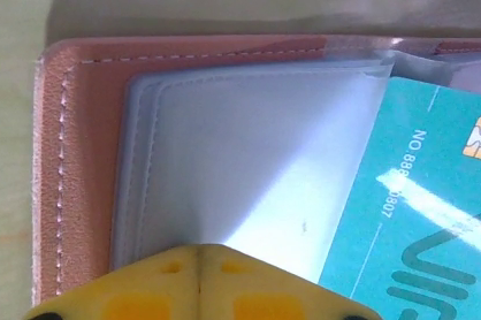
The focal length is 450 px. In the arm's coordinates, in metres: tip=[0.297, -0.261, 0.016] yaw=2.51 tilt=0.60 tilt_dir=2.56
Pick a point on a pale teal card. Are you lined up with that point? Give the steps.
Pale teal card: pixel (459, 170)
Where the gripper would land if lowered straight down: (199, 240)
Offset right in the image ≈ 0.065 m
Offset up in the image ≈ 0.002 m
Image right, in the arm's axes = (cos(yaw), sin(yaw)) = (cos(2.51), sin(2.51)) = (-0.807, 0.590)
Image up, in the arm's axes = (-sin(yaw), cos(yaw)) = (-0.590, -0.807)
Move = offset right × image right + offset up × image up = 0.065 × (-0.807, 0.590) + 0.002 × (-0.590, -0.807) = (-0.054, 0.037) m
Goal = tip + move = (0.297, -0.261) + (-0.054, 0.037) = (0.243, -0.224) m
Length of the move = √((-0.054)² + 0.037²) = 0.065 m
Lined up (within 0.02 m)? 0.065 ≥ 0.02, so no
